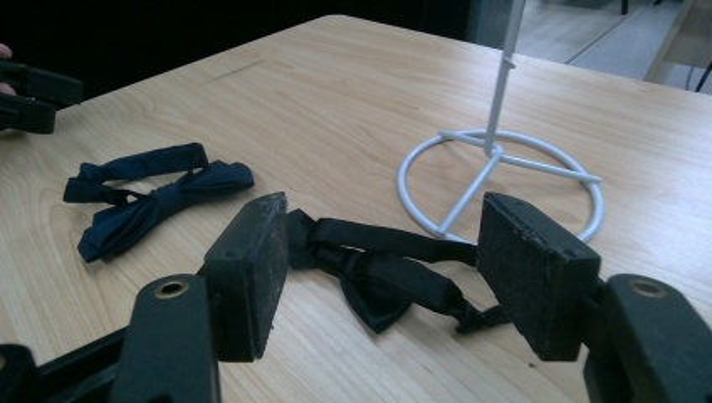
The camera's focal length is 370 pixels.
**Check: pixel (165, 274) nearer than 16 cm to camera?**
nope

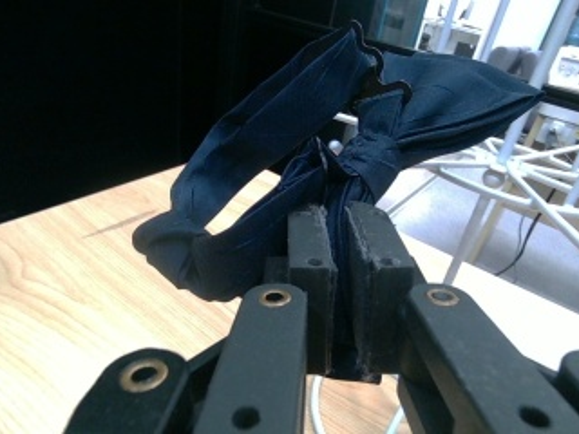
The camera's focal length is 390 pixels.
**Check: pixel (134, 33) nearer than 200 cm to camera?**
yep

